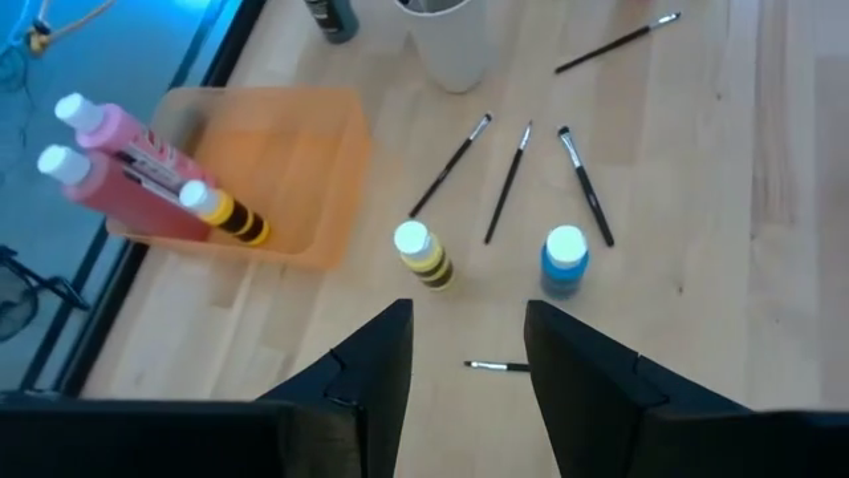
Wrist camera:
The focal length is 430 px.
Which vertical edge of the frame is the closest one to the yellow striped bottle @ column 214, row 205, left or right?
Left.

Say someone nudges the yellow striped bottle @ column 214, row 205 straight away from the middle of the picture. Would it slide right or left?
Left.

